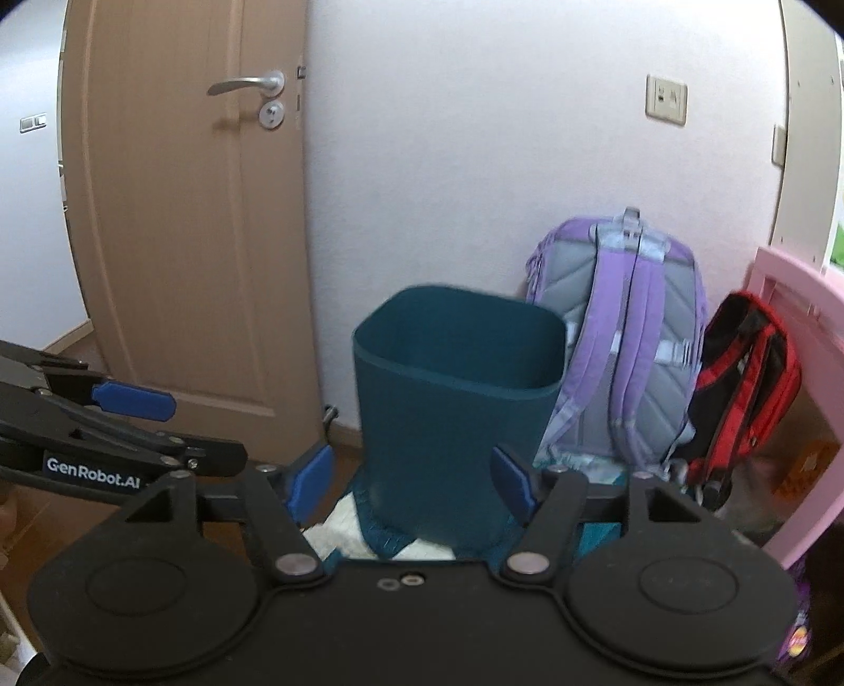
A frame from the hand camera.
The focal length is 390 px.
Sanity check: how long is the teal bin really? Give it in centimetres.
33.7

What's the spatial distance between the black-and-red backpack seen at (748, 382) and the purple backpack seen at (625, 286)? Give it in centimetres.
27.4

How wide does the teal bin measure? Give it in centimetres.
18.7

Which is closer: the black-and-red backpack seen at (748, 382), the teal bin?
teal bin

